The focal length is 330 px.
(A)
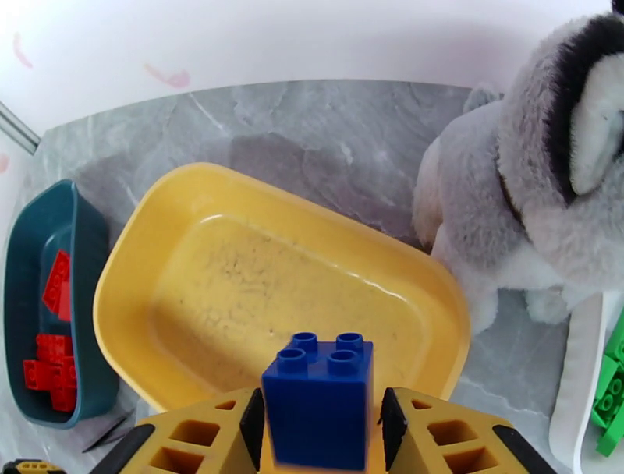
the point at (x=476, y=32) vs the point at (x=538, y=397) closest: The point at (x=538, y=397)
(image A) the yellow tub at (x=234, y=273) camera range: 25.7 centimetres
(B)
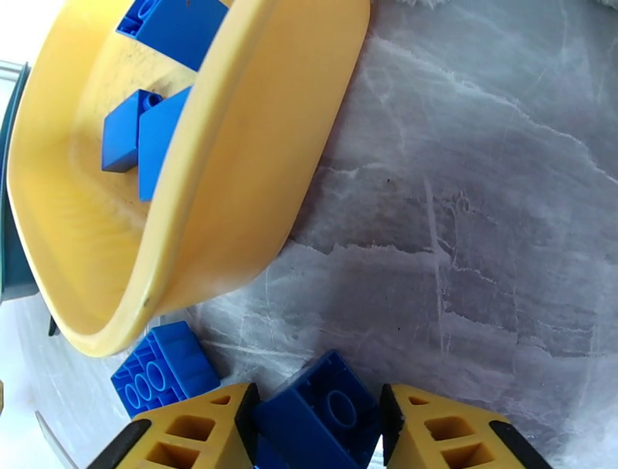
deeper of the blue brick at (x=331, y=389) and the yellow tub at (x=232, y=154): The blue brick
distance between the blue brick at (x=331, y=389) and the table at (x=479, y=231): 6.2 centimetres
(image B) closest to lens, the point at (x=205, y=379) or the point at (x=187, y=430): The point at (x=187, y=430)
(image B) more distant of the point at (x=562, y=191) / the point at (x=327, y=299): The point at (x=327, y=299)
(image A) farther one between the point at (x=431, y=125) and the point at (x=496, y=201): The point at (x=431, y=125)
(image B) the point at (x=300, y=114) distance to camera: 7.2 centimetres
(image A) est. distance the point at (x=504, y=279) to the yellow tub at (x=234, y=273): 19.5 centimetres
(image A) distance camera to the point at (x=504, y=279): 15.4 centimetres
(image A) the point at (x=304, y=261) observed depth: 25.1 centimetres
